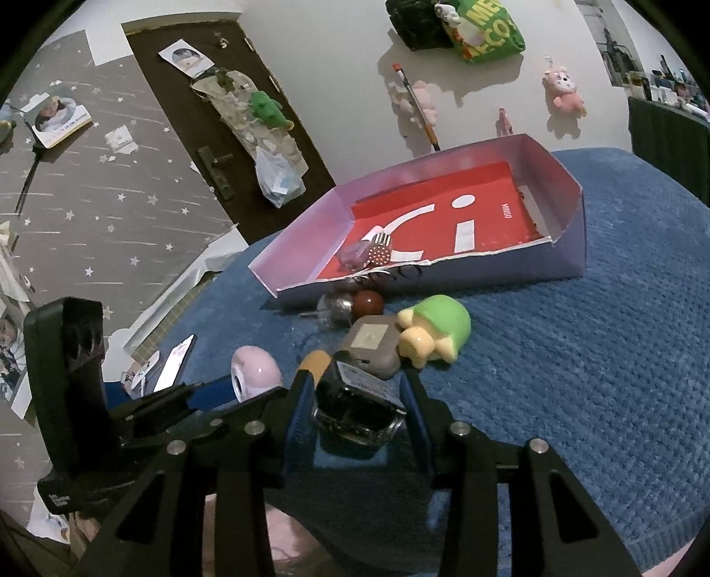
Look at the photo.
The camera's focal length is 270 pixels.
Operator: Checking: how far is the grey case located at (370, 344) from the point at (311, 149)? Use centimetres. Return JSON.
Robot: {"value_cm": 157.4}
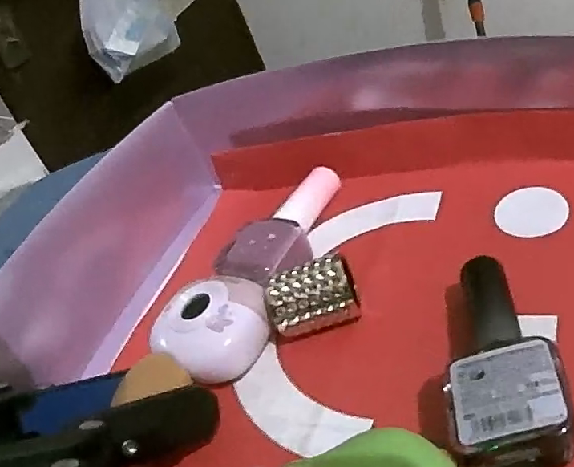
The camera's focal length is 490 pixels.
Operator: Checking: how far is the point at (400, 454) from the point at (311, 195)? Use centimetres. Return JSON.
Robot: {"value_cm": 15.5}
